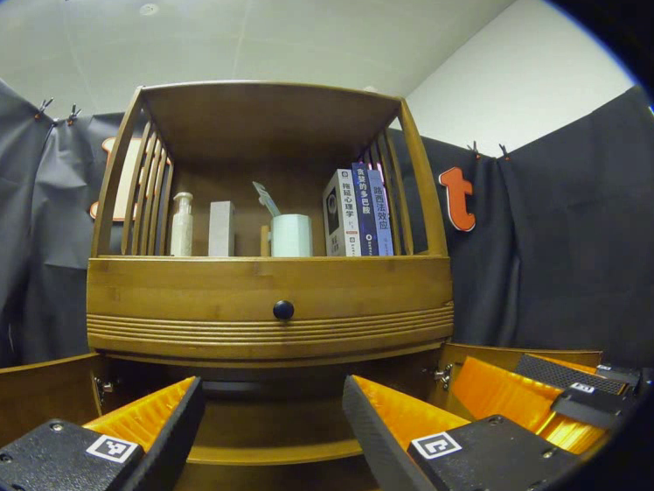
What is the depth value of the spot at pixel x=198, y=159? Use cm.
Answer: Roughly 56.4cm
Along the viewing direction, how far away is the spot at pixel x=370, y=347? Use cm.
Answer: Roughly 31.1cm
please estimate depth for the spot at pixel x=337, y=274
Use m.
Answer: Roughly 0.316m
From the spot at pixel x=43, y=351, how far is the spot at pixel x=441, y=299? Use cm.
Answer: Roughly 84.8cm
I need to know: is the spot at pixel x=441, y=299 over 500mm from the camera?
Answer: No
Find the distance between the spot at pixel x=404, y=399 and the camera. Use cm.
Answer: Roughly 10.5cm
